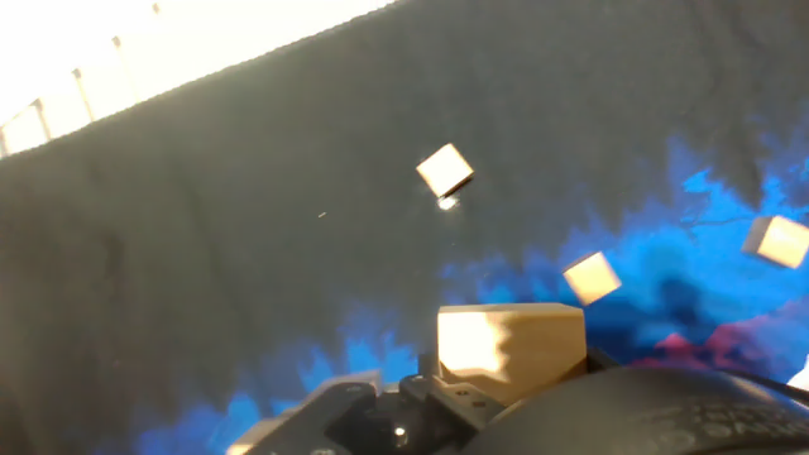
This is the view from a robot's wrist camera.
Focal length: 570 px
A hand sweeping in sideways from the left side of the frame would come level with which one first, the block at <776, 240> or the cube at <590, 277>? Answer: The cube.
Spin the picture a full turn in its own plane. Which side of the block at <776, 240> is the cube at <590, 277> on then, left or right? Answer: Left.
